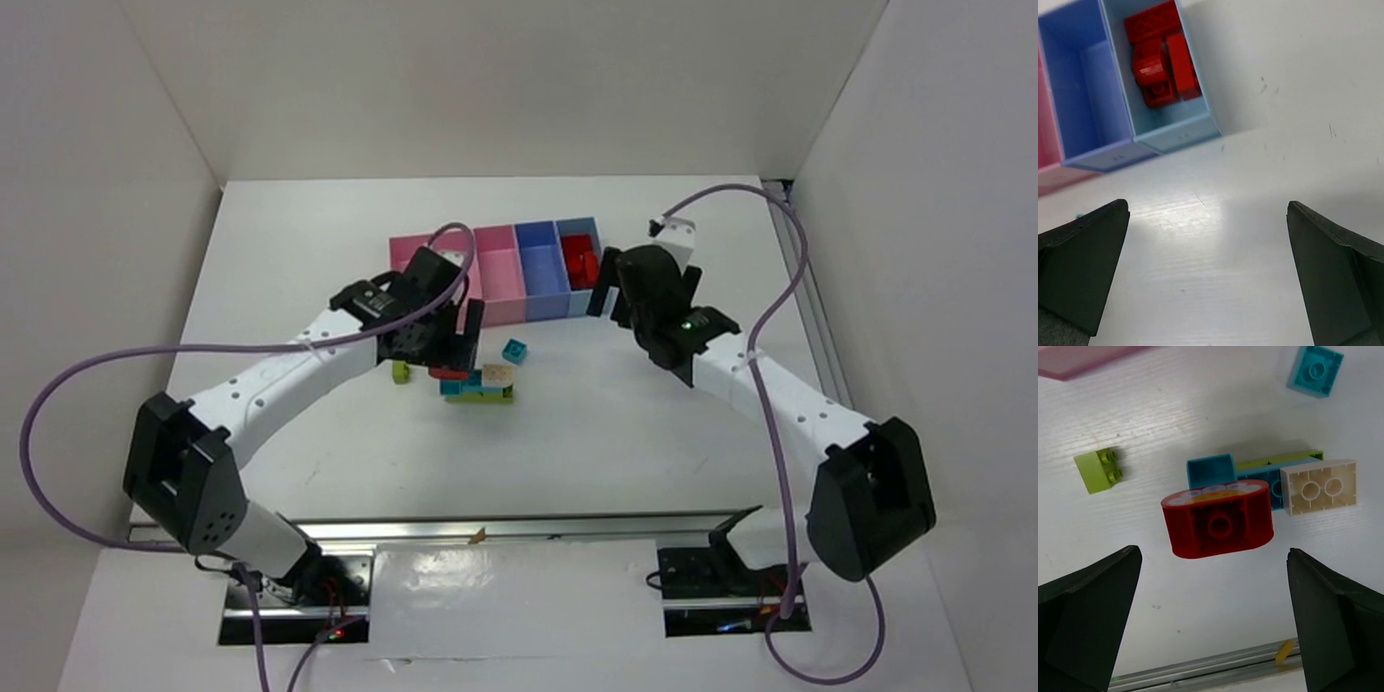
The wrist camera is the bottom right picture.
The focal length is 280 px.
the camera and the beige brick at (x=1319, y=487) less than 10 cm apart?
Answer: Nope.
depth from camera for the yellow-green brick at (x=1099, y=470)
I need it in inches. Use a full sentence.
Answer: The yellow-green brick at (x=1099, y=470) lies at roughly 9.0 in from the camera.
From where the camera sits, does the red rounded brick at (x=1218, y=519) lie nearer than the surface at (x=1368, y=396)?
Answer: Yep.
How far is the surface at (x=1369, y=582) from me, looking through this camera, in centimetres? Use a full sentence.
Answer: From where the picture was taken, the surface at (x=1369, y=582) is about 30.4 cm away.
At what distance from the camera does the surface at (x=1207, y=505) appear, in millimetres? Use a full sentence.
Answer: The distance from the camera to the surface at (x=1207, y=505) is 152 mm.
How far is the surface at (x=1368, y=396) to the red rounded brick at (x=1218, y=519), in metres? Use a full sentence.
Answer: A straight line from the surface at (x=1368, y=396) to the red rounded brick at (x=1218, y=519) would be 0.191 m long.
